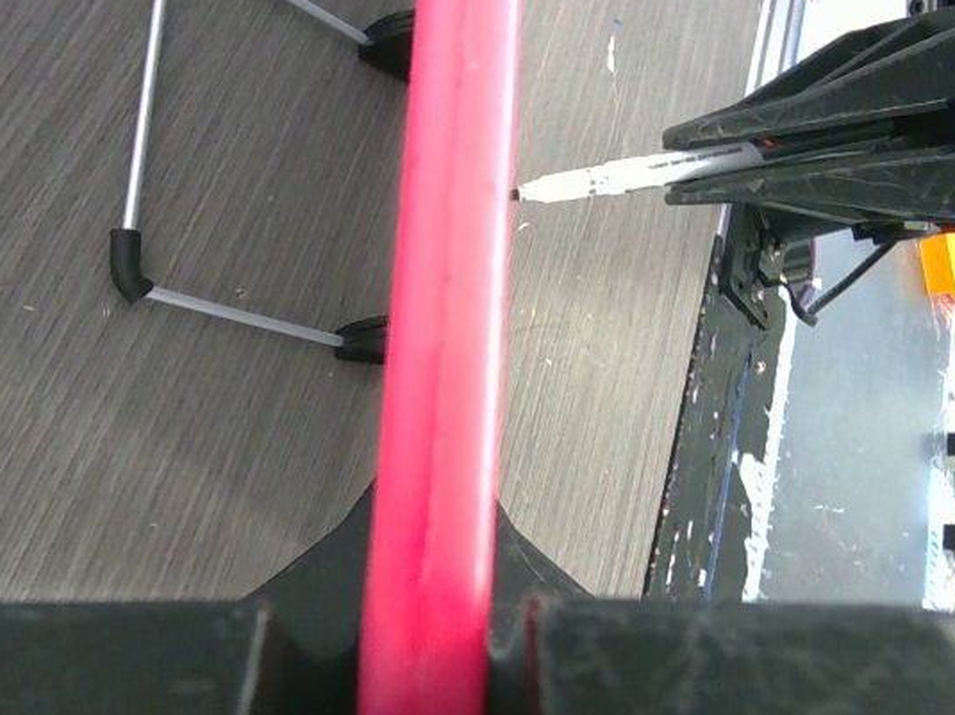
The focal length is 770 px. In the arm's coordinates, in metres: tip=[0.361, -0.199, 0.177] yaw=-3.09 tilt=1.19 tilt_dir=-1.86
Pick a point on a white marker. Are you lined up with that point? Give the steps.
White marker: at (634, 173)
Going straight down, the gripper lands at: (134, 506)
Offset right in the image ≈ 0.083 m
Offset up in the image ≈ 0.093 m
Image right, in the arm's axes = (cos(yaw), sin(yaw)) = (cos(-3.09), sin(-3.09)) = (-0.999, -0.052)
Image up, in the arm's axes = (-sin(yaw), cos(yaw)) = (0.052, -0.999)
Move = offset right × image right + offset up × image up = 0.083 × (-0.999, -0.052) + 0.093 × (0.052, -0.999) = (-0.078, -0.097) m
Goal = tip + move = (0.361, -0.199) + (-0.078, -0.097) = (0.283, -0.296) m
Length of the move = √((-0.078)² + (-0.097)²) = 0.124 m
Lined up (within 0.02 m)? 0.124 ≥ 0.02, so no
